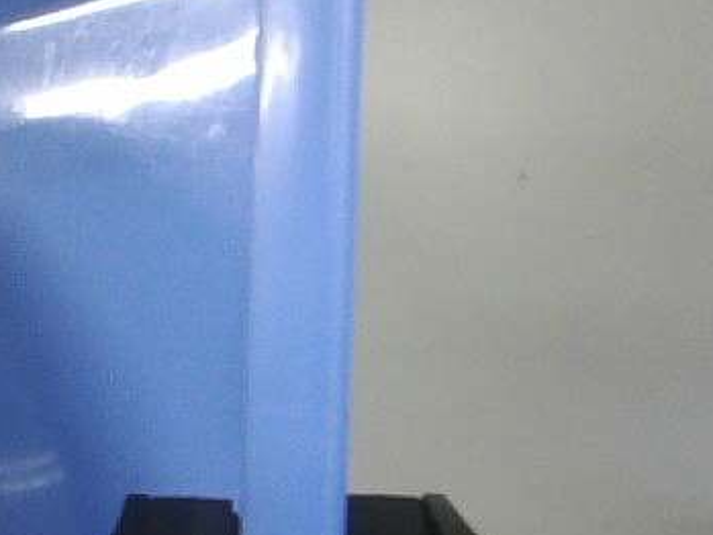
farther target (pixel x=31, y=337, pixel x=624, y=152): pixel x=624, y=152
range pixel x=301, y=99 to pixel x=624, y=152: 1070 mm
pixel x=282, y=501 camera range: 103 mm
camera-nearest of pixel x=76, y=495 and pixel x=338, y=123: pixel x=338, y=123
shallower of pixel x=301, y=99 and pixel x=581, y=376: pixel x=301, y=99
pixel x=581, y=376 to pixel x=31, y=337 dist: 1007 mm
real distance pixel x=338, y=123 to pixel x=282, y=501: 44 mm
